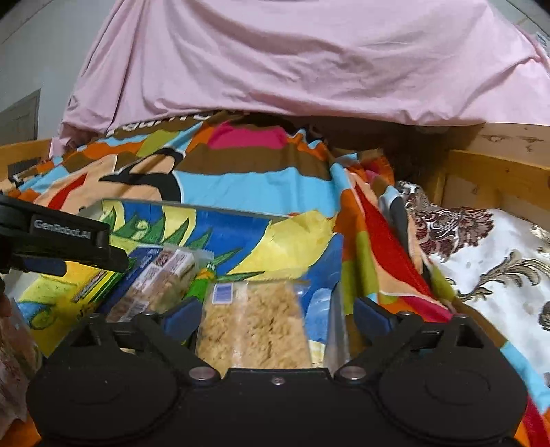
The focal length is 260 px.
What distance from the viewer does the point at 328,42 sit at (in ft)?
1.343

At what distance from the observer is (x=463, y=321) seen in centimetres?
7.4

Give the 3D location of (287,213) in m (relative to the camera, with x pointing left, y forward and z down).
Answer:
(-0.014, 0.351, -0.031)

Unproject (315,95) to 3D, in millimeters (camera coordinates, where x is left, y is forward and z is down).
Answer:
(-77, 466, -288)

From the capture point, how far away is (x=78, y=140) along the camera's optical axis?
602 millimetres

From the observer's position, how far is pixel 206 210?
330 millimetres

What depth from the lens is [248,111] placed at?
50.9 cm

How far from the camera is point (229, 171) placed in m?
0.408

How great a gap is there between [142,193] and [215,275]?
22.4 centimetres

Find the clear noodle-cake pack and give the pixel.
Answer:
(254,323)

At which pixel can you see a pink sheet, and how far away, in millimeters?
(292,58), 460 millimeters

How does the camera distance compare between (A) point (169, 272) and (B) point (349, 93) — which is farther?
(B) point (349, 93)

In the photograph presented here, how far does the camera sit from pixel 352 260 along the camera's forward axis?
0.235 metres

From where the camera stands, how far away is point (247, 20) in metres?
0.474

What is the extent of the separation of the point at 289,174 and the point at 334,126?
9.36 inches

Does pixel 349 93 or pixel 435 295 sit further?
pixel 349 93

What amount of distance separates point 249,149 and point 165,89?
1.204 ft

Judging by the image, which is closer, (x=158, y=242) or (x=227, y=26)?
(x=158, y=242)

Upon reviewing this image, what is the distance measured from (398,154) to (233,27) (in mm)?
556
